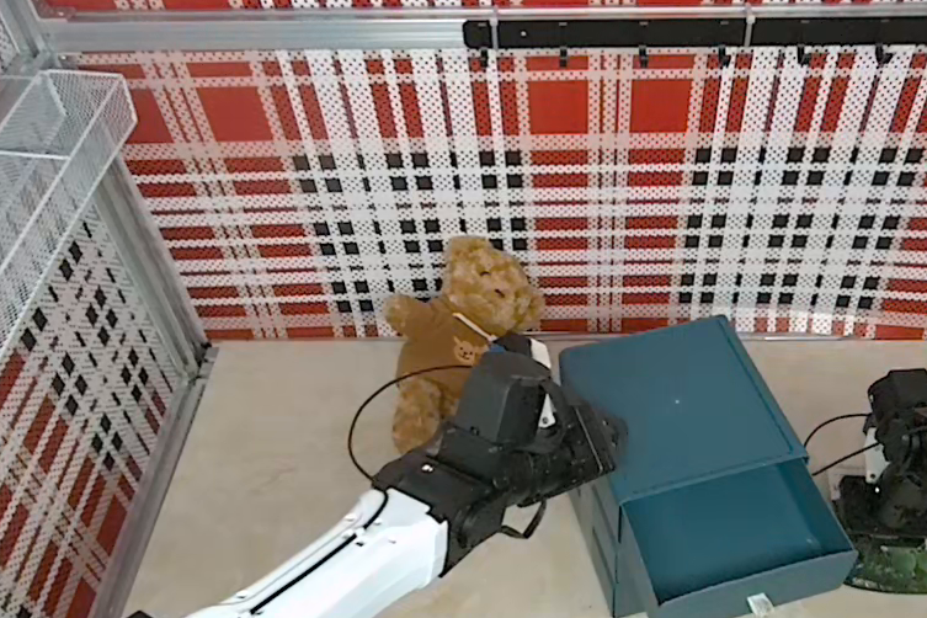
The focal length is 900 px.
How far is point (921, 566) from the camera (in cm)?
100.6
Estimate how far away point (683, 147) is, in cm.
106.1
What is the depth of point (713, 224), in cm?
115.8
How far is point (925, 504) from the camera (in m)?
0.870
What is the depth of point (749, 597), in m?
0.782
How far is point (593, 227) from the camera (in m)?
1.156
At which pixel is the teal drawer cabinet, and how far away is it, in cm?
(713, 499), 81.1 cm
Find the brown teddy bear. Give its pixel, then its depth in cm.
(488, 294), 111.7 cm
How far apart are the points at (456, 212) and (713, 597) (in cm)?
62.1
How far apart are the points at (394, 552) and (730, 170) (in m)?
0.716
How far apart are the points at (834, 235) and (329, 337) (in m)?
0.705
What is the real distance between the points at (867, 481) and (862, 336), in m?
0.374
